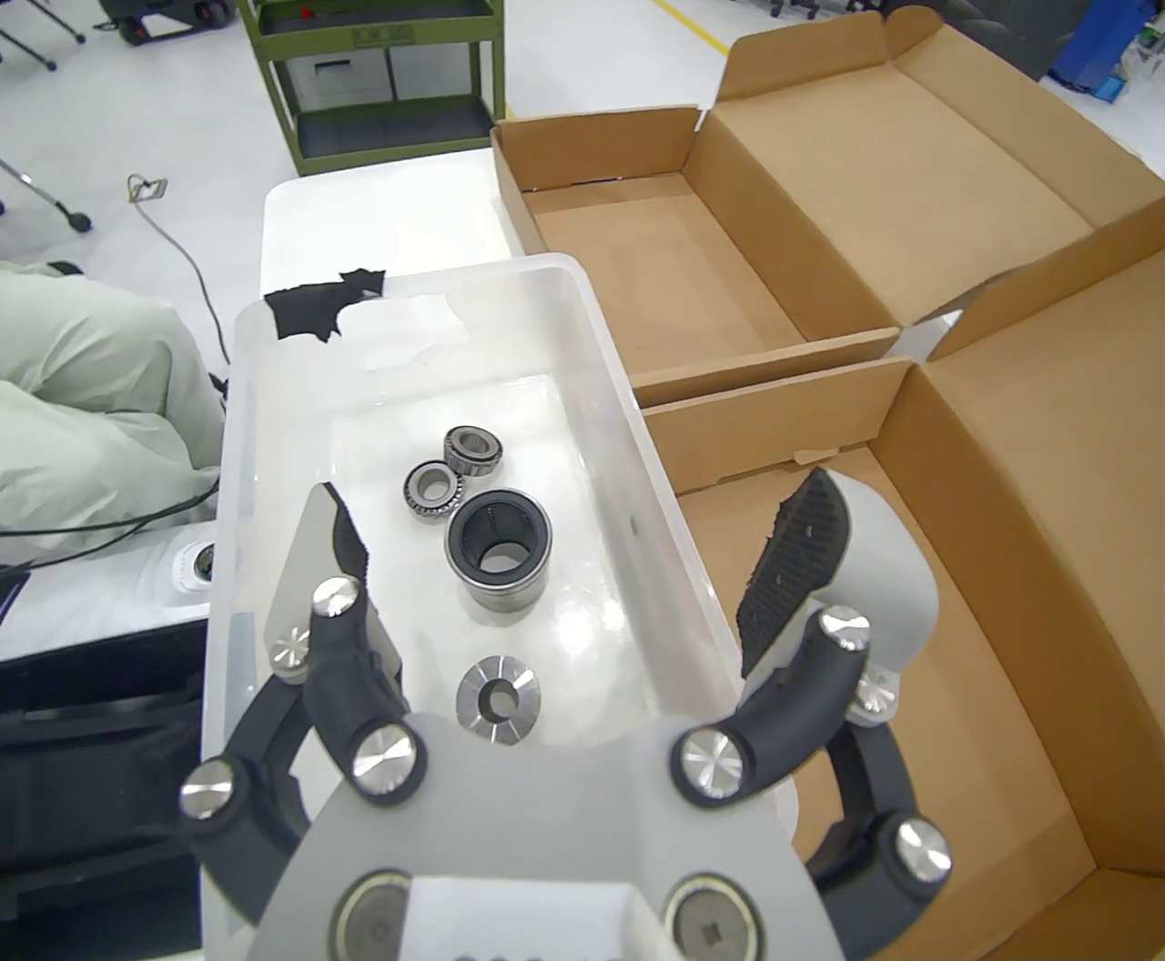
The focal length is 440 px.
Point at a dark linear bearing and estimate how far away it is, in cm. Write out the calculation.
Position in the image: (495, 519)
Edge pixels: (446, 550), (550, 550)
Span in pixels = 550 - 446 = 104 px
Physical span ~ 5.0 cm
Distance = focal length * physical span / span in pixels = 440 * 5.0 / 104 = 21.2 cm
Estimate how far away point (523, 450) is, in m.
0.306
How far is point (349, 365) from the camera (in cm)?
28.2
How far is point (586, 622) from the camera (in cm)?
25.6
